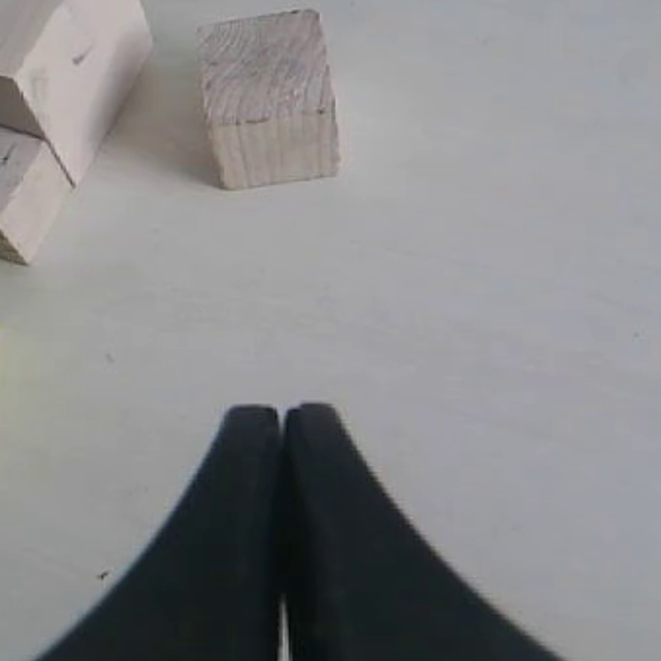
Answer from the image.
**In terms of actual size, which is smaller: the large cube near (2,12) or the tiny wood cube near (270,112)?
a) the large cube b) the tiny wood cube**
b)

**Determine if the tiny wood cube near (270,112) sits right or left of the large cube near (2,12) in the picture.
a) right b) left**
a)

**Down or up: in the picture, where is the large cube near (2,12) compared with the tiny wood cube near (270,112)?
a) up b) down**
a)

